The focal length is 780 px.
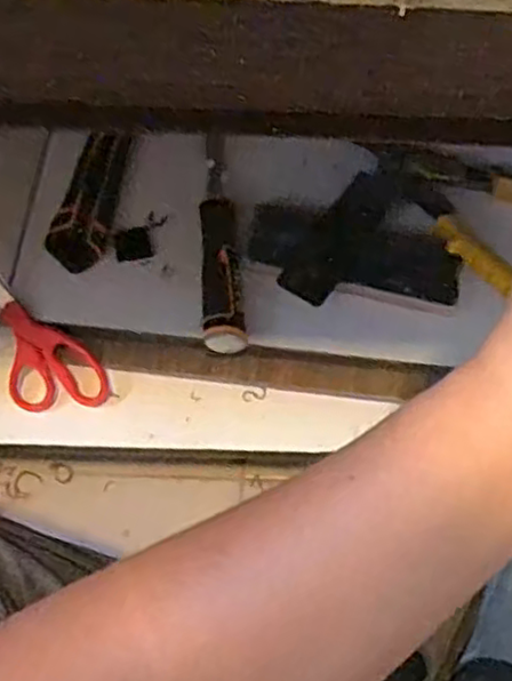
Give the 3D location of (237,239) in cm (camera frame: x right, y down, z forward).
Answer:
(-1.5, -8.0, 62.8)

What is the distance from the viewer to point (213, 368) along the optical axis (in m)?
0.649

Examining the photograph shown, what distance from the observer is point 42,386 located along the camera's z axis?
25.85 inches

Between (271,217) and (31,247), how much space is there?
7.90 inches

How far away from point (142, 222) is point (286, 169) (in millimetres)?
130

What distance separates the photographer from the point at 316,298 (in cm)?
62.2

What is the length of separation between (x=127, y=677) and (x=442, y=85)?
21.0cm

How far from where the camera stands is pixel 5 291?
0.639 meters

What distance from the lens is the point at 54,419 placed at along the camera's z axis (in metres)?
0.669

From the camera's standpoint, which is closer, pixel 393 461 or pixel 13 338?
pixel 393 461

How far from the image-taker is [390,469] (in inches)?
9.58

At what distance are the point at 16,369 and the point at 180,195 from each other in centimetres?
19.8

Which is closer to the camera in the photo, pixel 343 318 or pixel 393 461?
pixel 393 461

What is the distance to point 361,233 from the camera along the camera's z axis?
0.635 m

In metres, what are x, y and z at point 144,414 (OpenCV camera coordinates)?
(-0.092, 0.061, 0.654)

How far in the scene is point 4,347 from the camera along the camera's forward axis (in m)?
0.666

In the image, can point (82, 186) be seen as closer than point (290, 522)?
No

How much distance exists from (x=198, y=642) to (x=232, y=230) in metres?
0.428

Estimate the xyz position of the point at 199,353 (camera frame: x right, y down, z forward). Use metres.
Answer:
(-0.046, 0.011, 0.650)

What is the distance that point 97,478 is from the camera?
78.8 cm

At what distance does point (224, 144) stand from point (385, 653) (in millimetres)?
505
